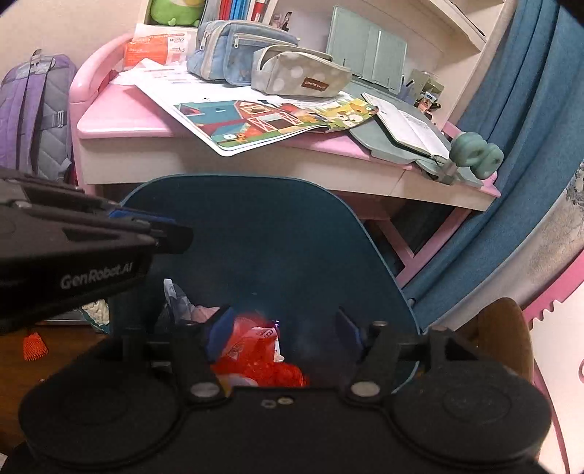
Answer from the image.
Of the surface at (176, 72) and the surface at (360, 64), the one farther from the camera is the surface at (360, 64).
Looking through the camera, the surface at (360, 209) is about 1270 millimeters away.
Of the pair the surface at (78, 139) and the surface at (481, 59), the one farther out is the surface at (481, 59).
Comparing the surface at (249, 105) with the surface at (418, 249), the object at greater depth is the surface at (418, 249).
